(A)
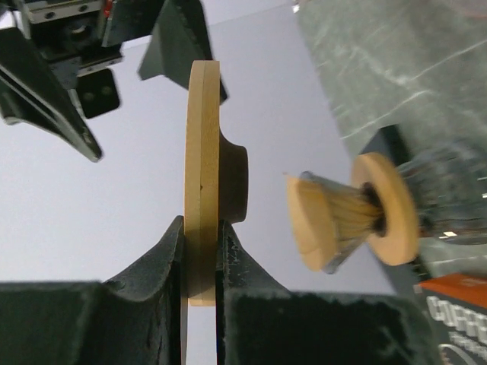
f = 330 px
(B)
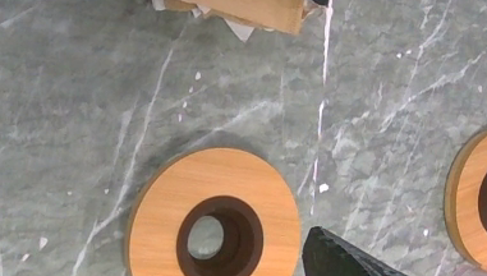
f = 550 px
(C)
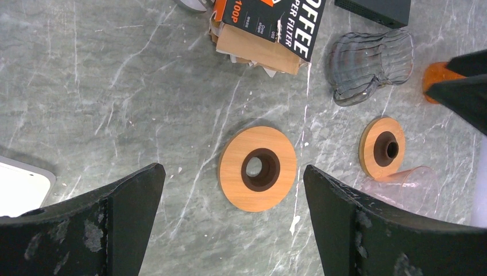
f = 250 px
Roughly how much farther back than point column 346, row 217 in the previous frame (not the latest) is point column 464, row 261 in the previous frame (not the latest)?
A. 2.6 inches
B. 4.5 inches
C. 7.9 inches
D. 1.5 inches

A.

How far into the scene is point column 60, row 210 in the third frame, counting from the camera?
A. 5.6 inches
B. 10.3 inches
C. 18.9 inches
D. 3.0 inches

D.

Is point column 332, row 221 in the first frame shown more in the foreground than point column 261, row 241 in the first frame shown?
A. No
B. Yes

B.

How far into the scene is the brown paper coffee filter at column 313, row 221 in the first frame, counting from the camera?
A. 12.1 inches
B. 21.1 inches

A.

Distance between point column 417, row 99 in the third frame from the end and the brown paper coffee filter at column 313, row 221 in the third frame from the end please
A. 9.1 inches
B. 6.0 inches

A.

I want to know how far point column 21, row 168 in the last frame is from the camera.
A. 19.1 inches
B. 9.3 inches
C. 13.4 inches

B.

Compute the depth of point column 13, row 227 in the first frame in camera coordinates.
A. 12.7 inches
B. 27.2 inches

B.

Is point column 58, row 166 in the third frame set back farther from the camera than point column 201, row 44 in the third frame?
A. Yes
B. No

B.

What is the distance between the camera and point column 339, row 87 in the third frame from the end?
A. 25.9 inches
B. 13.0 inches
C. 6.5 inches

A.

